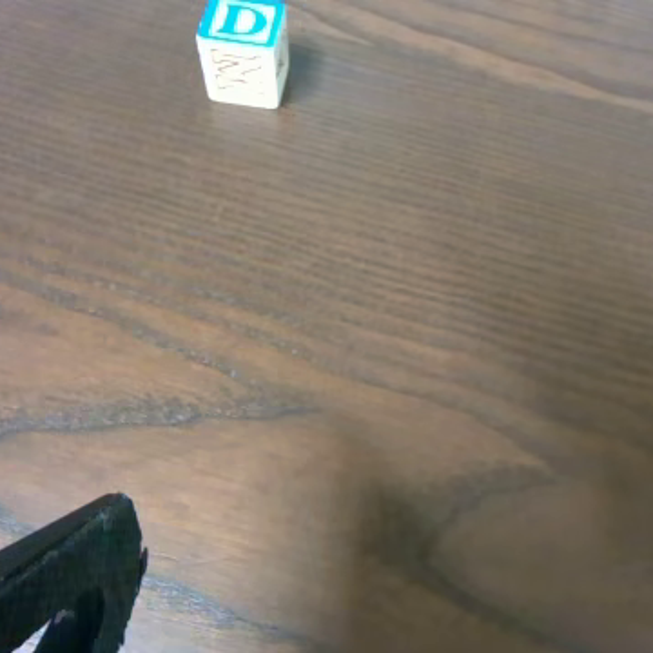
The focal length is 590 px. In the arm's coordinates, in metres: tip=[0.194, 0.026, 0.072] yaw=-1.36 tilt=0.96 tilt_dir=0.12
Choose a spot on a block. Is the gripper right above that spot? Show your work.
Block: at (243, 37)
Where the gripper would land: (379, 594)
Error right in the image: about -0.062 m
Error up in the image: about 0.188 m
Image right, in the arm's axes = (cos(yaw), sin(yaw)) = (cos(-1.36), sin(-1.36)) = (0.209, -0.978)
Image up, in the arm's axes = (-sin(yaw), cos(yaw)) = (0.978, 0.209)
Move = error right * image right + error up * image up = -0.062 * (0.209, -0.978) + 0.188 * (0.978, 0.209) = (0.171, 0.100) m
Target = tip + move = (0.194, 0.026) + (0.171, 0.100) = (0.365, 0.126) m
Length of the move = sqrt(0.171^2 + 0.100^2) = 0.198 m
Lined up (within 0.02 m)? 0.198 >= 0.02, so no
